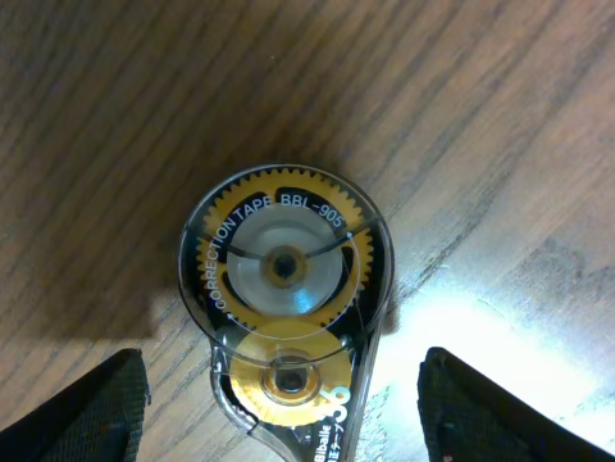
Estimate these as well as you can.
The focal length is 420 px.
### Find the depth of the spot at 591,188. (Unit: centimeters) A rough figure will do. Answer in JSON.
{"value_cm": 10}

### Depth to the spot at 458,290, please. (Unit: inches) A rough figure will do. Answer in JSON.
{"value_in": 4}

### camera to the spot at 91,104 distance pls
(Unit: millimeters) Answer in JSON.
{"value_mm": 92}

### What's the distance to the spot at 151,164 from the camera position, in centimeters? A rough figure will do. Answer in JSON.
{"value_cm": 10}

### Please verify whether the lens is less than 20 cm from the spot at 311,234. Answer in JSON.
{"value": true}

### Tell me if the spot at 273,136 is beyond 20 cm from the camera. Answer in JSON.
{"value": false}

